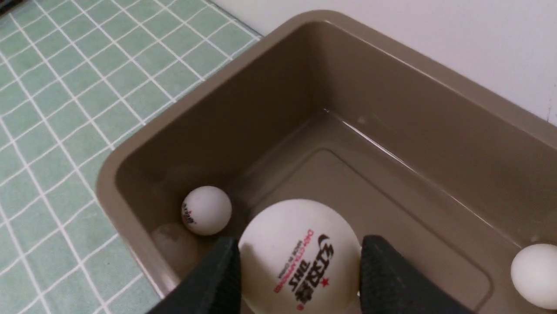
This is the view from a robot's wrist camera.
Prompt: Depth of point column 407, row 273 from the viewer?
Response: 3.6 inches.

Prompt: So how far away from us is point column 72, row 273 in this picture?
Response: 14.0 inches.

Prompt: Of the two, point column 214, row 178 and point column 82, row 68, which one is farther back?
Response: Point column 82, row 68.

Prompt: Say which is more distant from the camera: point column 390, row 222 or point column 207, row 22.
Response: Point column 207, row 22.

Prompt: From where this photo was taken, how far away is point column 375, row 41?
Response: 12.3 inches.

